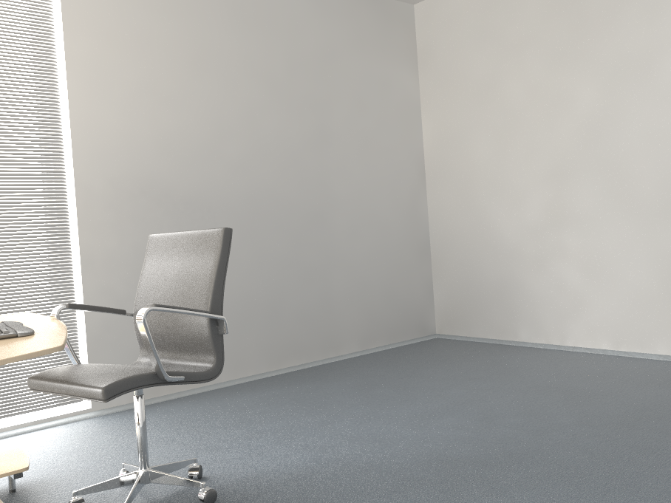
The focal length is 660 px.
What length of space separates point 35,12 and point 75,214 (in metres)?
1.21

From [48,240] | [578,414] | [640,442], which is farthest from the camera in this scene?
[48,240]

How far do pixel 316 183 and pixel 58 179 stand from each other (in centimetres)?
191

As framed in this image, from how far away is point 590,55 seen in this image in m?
4.62

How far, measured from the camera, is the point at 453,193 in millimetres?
5657

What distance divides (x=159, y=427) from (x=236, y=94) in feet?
7.64

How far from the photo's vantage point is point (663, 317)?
14.3 feet

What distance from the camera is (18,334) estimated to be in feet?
6.78

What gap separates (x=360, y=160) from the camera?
17.6 ft

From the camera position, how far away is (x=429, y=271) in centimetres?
589

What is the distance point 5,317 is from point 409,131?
385 cm

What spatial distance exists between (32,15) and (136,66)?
642 millimetres

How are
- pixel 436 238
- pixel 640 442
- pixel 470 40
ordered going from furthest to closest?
pixel 436 238 > pixel 470 40 > pixel 640 442

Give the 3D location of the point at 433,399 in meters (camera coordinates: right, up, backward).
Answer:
(0.56, -0.85, -3.78)

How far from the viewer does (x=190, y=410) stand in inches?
154

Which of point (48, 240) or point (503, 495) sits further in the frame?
point (48, 240)

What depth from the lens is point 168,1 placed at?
431 centimetres

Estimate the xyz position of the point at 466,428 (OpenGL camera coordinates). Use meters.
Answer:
(0.64, -0.86, -3.20)

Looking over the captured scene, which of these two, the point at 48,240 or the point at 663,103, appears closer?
the point at 48,240

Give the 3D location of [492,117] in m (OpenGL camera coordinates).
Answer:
(1.27, 1.08, -5.29)

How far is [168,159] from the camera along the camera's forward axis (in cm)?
429

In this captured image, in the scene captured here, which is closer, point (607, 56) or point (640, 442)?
point (640, 442)

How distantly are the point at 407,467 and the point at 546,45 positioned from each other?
11.5 feet
